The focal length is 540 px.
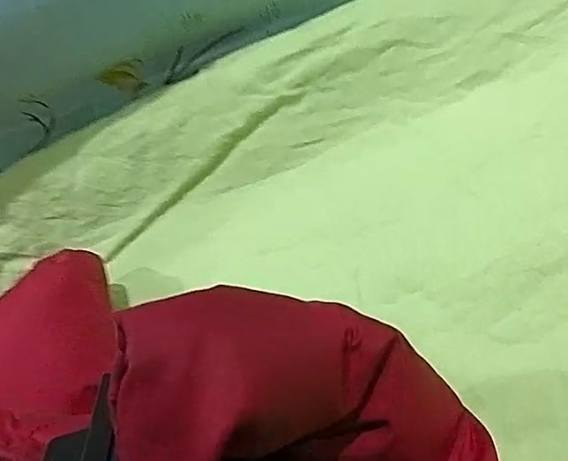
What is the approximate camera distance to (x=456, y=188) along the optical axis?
0.218 meters

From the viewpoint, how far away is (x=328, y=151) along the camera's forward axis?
0.815 ft

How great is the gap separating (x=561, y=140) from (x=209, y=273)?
0.553ft

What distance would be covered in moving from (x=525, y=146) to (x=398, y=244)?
0.235 feet

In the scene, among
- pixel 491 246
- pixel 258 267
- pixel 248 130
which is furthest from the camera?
pixel 248 130

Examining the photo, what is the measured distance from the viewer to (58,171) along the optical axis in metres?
0.267

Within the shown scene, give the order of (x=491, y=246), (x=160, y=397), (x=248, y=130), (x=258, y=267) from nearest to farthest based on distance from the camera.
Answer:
(x=160, y=397), (x=491, y=246), (x=258, y=267), (x=248, y=130)

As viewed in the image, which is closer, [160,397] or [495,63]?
[160,397]

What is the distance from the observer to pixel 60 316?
7.95 inches

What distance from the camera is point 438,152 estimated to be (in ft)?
0.752

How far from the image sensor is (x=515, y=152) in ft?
0.710

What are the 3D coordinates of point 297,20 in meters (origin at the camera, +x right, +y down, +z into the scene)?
(0.011, -0.107, 0.265)

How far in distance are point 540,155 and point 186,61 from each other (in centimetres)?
17.6

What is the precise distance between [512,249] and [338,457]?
13.4cm

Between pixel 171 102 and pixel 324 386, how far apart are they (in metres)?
0.204

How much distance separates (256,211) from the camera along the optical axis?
0.813 ft

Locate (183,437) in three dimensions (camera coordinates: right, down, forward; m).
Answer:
(-0.014, 0.031, 0.076)

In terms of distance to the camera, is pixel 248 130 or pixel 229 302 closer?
pixel 229 302

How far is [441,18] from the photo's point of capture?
0.248 metres

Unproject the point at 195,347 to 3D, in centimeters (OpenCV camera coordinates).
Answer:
(-1.4, 1.9, 8.6)

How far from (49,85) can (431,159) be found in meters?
0.187

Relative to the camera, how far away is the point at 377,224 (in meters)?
0.224

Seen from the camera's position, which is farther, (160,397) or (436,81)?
(436,81)
